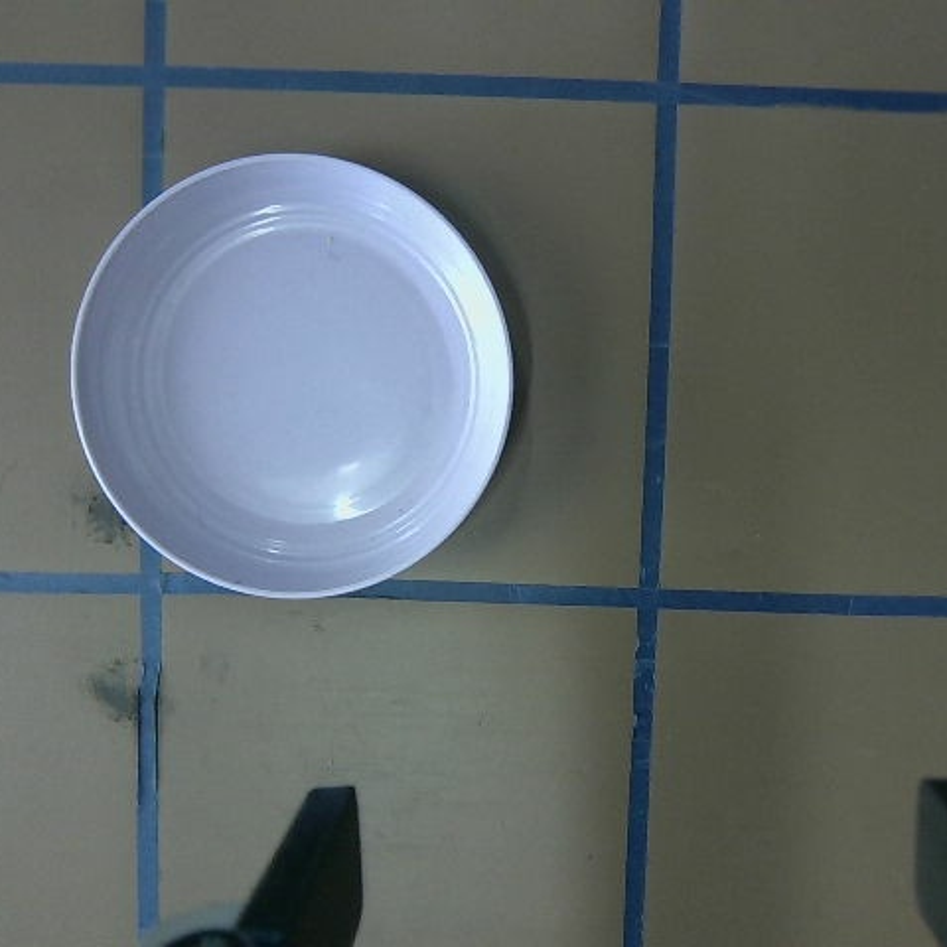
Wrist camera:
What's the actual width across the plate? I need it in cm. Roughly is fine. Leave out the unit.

20

